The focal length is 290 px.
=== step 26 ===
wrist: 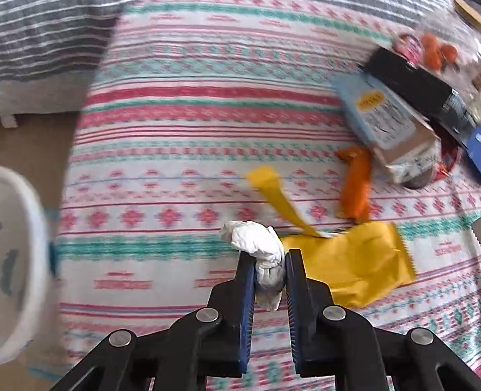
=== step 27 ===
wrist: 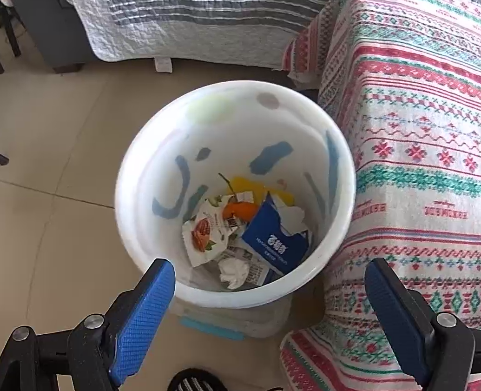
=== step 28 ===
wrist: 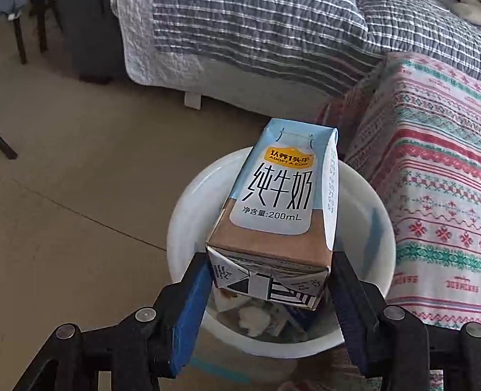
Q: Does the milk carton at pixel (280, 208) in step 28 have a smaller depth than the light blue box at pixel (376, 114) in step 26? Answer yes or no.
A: Yes
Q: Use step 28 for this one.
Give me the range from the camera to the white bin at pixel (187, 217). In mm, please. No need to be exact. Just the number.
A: 236
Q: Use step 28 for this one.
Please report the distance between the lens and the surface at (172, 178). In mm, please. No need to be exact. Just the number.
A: 586
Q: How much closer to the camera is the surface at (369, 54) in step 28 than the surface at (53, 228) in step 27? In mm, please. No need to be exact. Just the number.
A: 112
